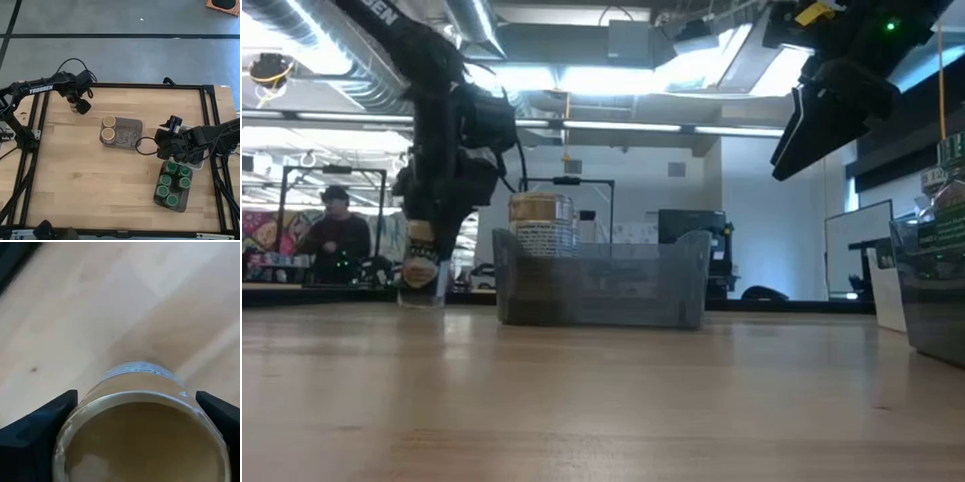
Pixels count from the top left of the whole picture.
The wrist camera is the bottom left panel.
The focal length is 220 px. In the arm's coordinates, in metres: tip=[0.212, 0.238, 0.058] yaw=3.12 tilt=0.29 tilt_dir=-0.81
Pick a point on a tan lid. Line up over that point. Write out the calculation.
Tan lid: at (139, 435)
Spot straight below the gripper: (136, 402)
Error right in the picture ≈ 0.005 m
Error up in the picture ≈ -0.005 m
Picture right, in the arm's axes = (cos(yaw), sin(yaw)) = (cos(3.12), sin(3.12)) = (-1.000, 0.022)
Picture up, in the arm's axes = (-sin(yaw), cos(yaw)) = (-0.022, -1.000)
Move = error right × picture right + error up × picture up = 0.005 × (-1.000, 0.022) + (-0.005) × (-0.022, -1.000) = (-0.005, 0.005) m
Goal = tip + move = (0.212, 0.238) + (-0.005, 0.005) = (0.207, 0.243) m
Distance to move = √((-0.005)² + 0.005²) = 0.007 m
Lined up already (within 0.02 m)? 0.007 < 0.02, so yes
